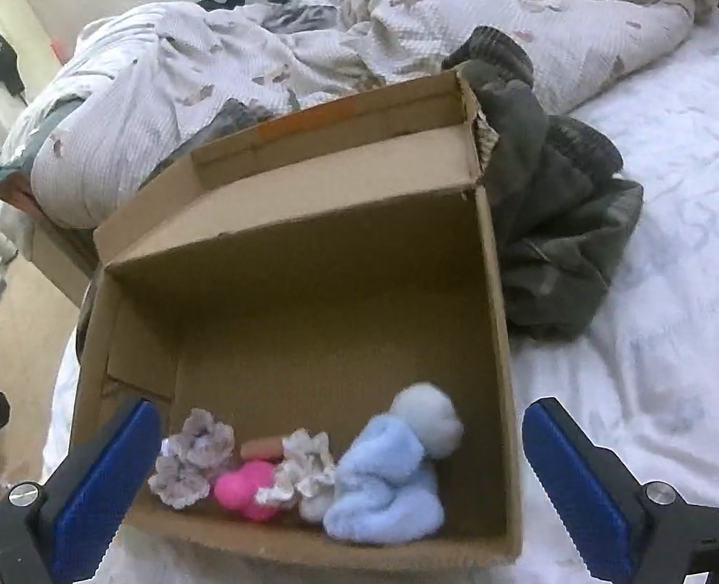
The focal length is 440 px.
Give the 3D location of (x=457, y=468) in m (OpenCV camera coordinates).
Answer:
(0.062, 0.111, 0.255)

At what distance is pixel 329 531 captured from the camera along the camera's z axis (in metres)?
0.205

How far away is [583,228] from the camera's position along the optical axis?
0.889 ft

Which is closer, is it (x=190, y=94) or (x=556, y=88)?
(x=556, y=88)

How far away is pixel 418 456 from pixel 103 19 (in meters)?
1.697

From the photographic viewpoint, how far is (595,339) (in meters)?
0.282

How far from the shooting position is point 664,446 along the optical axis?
0.215 meters

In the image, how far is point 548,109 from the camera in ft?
1.349

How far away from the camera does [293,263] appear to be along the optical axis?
0.295m

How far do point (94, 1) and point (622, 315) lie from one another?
6.357 ft

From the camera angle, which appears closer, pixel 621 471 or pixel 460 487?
pixel 621 471

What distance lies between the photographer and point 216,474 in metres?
0.288

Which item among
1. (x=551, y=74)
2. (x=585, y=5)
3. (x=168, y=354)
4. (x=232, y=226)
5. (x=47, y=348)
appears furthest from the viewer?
(x=47, y=348)

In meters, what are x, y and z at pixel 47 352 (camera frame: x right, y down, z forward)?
(-1.216, 0.246, 1.383)

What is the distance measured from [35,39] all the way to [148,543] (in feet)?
12.390

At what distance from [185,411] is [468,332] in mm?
243

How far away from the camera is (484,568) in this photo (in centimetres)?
20.4

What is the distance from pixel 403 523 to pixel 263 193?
254mm

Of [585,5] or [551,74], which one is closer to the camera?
[551,74]

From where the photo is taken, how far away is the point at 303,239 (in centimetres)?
26.5

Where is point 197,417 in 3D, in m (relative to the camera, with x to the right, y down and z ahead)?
(-0.127, 0.100, 0.320)

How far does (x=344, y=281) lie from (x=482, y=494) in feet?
0.575

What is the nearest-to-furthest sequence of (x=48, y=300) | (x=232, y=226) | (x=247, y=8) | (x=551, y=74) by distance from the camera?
(x=232, y=226) < (x=551, y=74) < (x=247, y=8) < (x=48, y=300)
